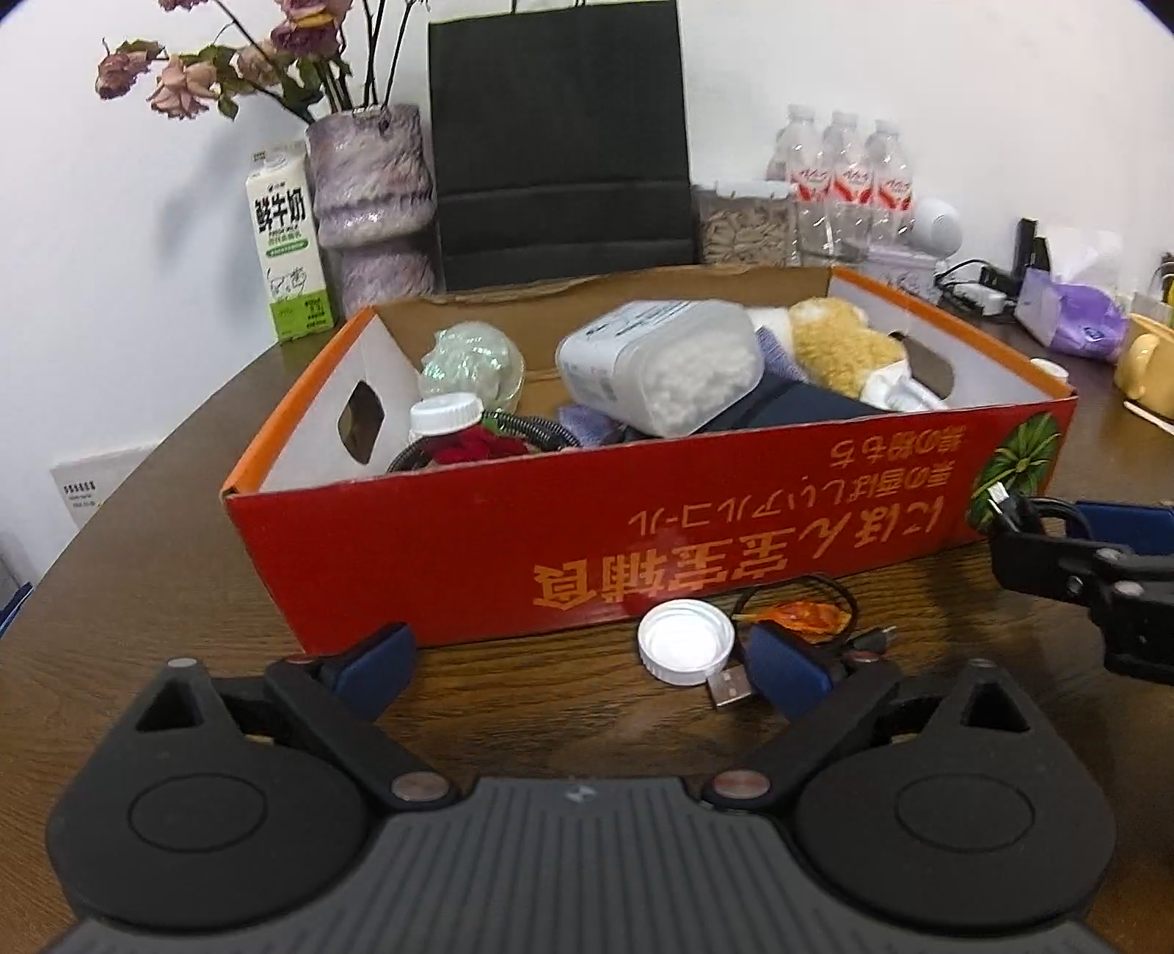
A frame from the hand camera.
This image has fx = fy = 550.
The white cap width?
roughly 3.0cm

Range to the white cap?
16.5cm from the camera.

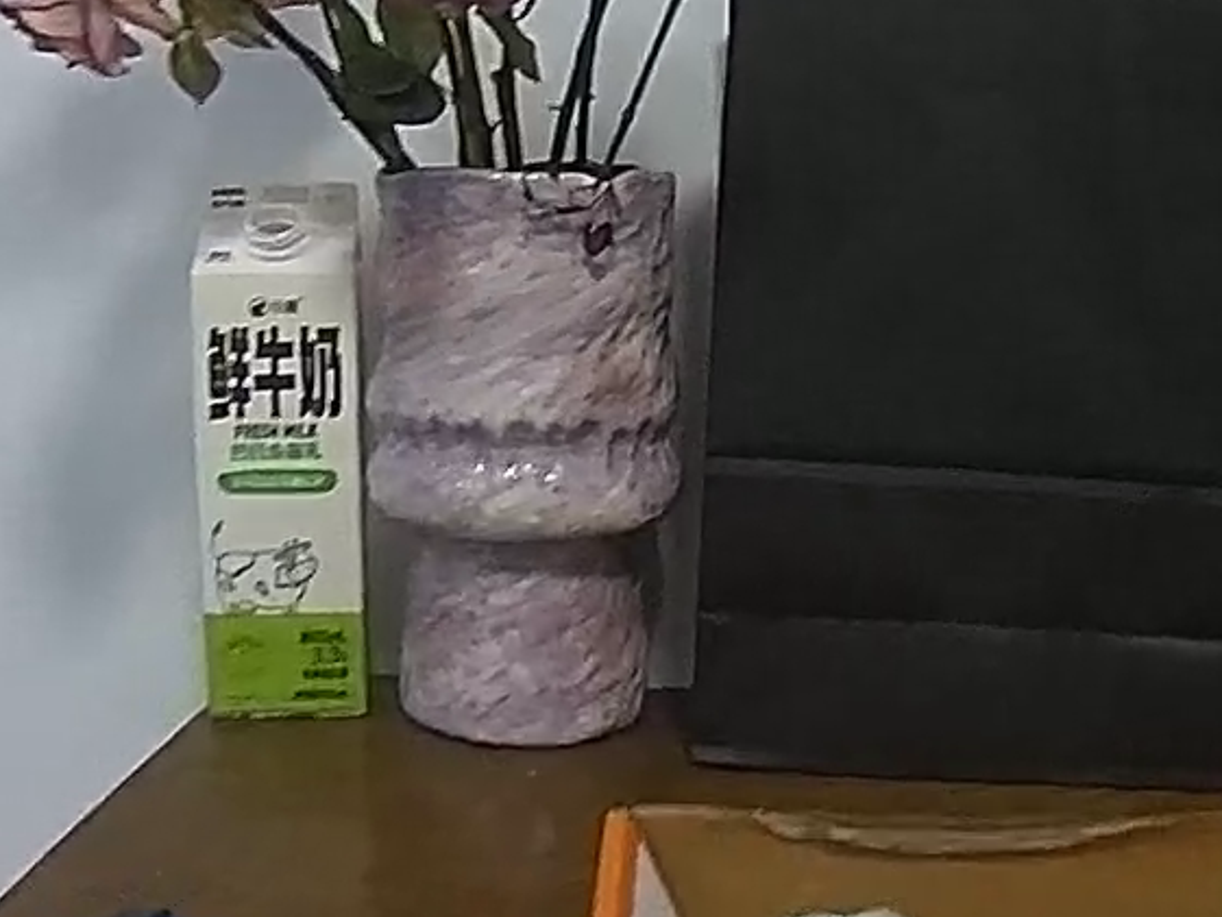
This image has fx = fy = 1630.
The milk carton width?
roughly 7.3cm

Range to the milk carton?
69.0cm from the camera.

